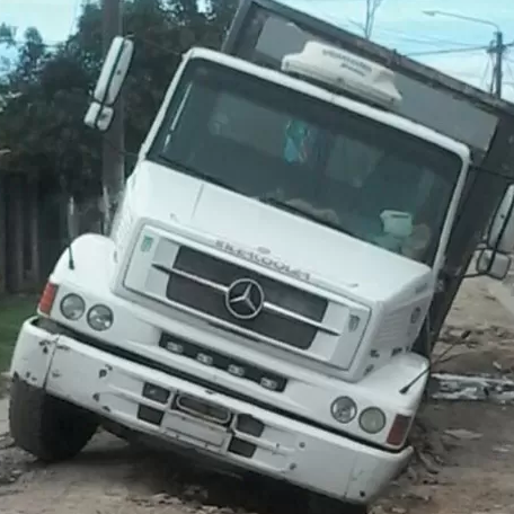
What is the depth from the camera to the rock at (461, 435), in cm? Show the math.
Edge pixels: (446, 434), (482, 434)
True span parallel to the image plane ≈ 29.4 cm
Span in the image = 482 - 446 = 36 px
Focal length ≈ 1430 px
Distance from the camera = focal length * true span / span in the image = 1430 * 29.4 / 36 = 1167.8 cm
